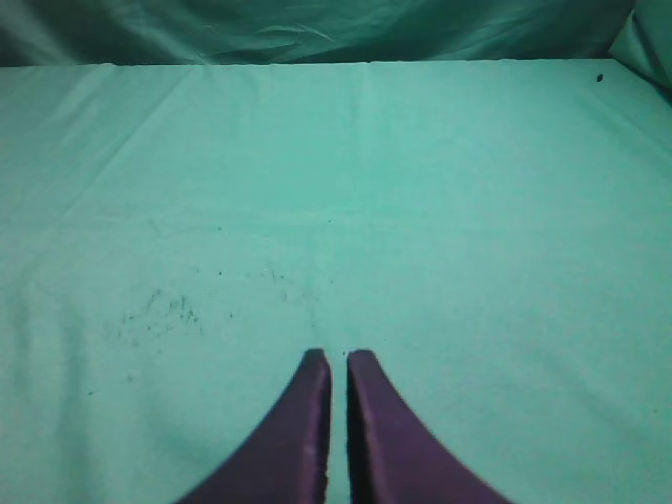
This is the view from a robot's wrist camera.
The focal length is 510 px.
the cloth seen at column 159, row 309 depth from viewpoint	0.33 m
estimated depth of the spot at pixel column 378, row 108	0.55 m
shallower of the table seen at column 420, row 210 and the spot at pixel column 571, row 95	The table seen at column 420, row 210
